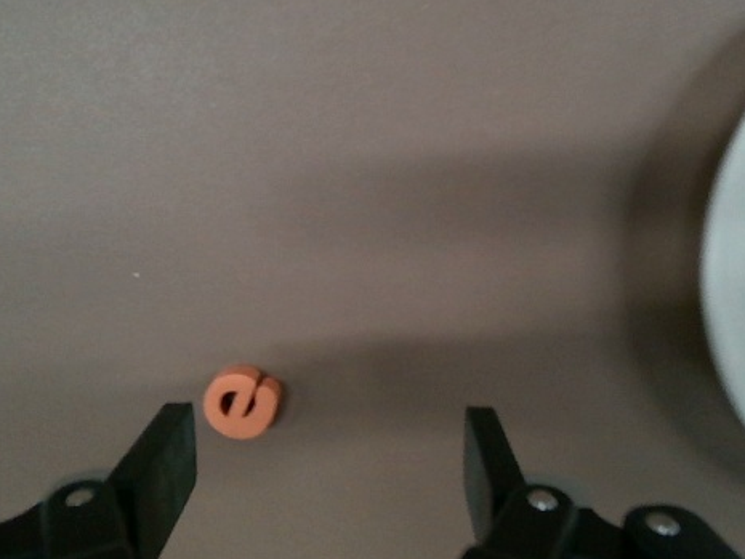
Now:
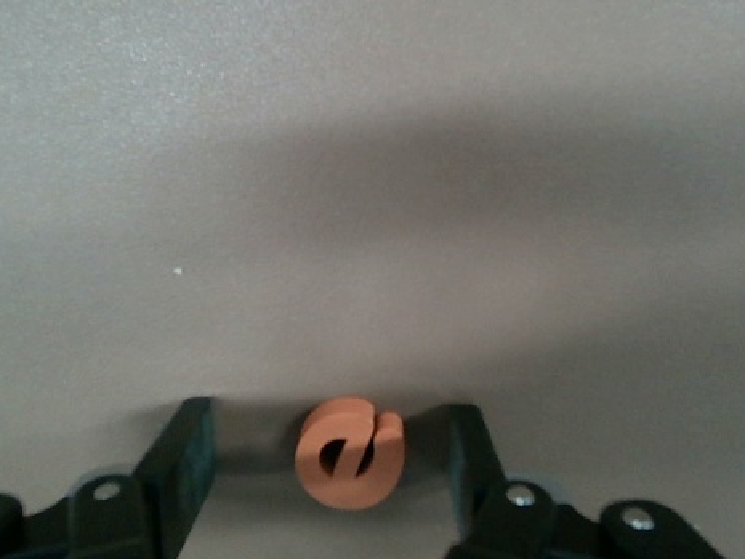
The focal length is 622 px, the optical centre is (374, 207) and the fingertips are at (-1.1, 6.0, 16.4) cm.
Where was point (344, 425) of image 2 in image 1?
[237, 382]
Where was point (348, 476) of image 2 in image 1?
[237, 416]
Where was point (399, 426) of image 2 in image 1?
[275, 384]
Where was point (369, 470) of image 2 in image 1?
[251, 412]
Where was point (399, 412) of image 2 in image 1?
[278, 374]
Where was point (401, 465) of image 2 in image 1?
[273, 410]
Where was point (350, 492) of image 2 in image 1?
[238, 427]
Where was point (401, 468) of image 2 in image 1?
[273, 412]
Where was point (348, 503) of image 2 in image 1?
[237, 434]
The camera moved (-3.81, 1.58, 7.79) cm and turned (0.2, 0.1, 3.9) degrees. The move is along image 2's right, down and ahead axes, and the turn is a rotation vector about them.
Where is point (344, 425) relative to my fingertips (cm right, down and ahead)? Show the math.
Same point in image 1: (237, 382)
Lens distortion: small
With the camera's turn undone = (237, 382) rotated by (-0.2, -0.1, -3.9) degrees = (248, 393)
Shift in x = 248 - 344 = -96 px
Pixels from centre = 248 - 374 = -126 px
Depth = (focal length × move right - pixels from centre × move ahead) / shift = (622 × (-3.81) - (-126) × 7.79) / (-96) = (-2369.82 - (-981.54)) / (-96) = -1388.28 / (-96) = 14.5 cm
Right of the camera = (x - centre x) × depth / focal length = (344 - 374) × 14.5 / 622 = -0.7 cm
Down from the camera = (y - centre y) × depth / focal length = (425 - 207) × 14.5 / 622 = 5.1 cm
Offset = (right, down, depth) - fingertips = (-0.7, 5.1, 14.5) - (-1.1, 6.0, 16.4) = (0.4, -0.9, -1.9) cm
Between the fingers? maybe
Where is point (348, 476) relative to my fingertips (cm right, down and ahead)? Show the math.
Same point in image 1: (237, 416)
Lens distortion: small
With the camera's turn undone = (237, 416) rotated by (-0.2, -0.1, -3.9) degrees = (250, 427)
Shift in x = 250 - 348 = -98 px
Pixels from centre = 250 - 374 = -124 px
Depth = (focal length × move right - pixels from centre × move ahead) / shift = (622 × (-3.81) - (-124) × 7.79) / (-98) = (-2369.82 - (-965.96)) / (-98) = -1403.86 / (-98) = 14.3 cm
Right of the camera = (x - centre x) × depth / focal length = (348 - 374) × 14.3 / 622 = -0.6 cm
Down from the camera = (y - centre y) × depth / focal length = (476 - 207) × 14.3 / 622 = 6.2 cm
Offset = (right, down, depth) - fingertips = (-0.6, 6.2, 14.3) - (-1.1, 6.0, 16.4) = (0.5, 0.2, -2.1) cm
Between the fingers? yes
